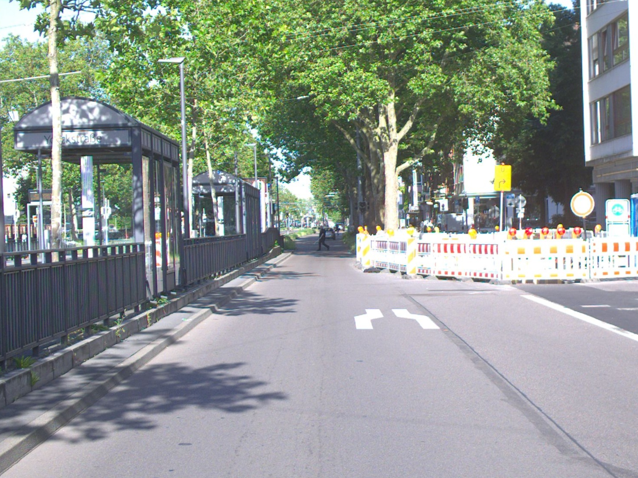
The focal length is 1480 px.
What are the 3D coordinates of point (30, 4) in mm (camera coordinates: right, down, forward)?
(-3408, -2755, 17535)

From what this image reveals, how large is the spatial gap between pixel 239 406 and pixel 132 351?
4148 millimetres

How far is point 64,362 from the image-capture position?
13.4 m

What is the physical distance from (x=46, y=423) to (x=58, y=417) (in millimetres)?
247

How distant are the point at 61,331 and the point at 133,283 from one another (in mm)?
4965

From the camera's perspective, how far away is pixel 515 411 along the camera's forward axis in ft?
39.3

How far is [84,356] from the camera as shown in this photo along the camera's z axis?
1440 centimetres

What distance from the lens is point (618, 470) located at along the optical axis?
9.15 m

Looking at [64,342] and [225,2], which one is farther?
[225,2]

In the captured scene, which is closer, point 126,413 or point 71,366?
point 126,413

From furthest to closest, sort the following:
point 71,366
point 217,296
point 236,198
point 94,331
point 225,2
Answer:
point 236,198 > point 225,2 > point 217,296 > point 94,331 > point 71,366

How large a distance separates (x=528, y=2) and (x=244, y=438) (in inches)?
2357

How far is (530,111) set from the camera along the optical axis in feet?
234

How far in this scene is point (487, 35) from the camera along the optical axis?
223 feet

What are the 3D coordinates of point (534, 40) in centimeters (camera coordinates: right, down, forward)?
(1051, -959, 7198)

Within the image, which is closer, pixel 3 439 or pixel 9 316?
pixel 3 439

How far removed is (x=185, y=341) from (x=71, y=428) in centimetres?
777

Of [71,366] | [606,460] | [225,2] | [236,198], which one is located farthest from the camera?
[236,198]

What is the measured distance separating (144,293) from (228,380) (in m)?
5.96

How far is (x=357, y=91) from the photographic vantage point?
197 ft

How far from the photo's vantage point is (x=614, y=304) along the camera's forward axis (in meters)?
26.7

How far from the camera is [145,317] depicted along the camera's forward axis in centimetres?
1898

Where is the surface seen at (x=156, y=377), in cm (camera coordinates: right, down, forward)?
(-160, 135, 1458)
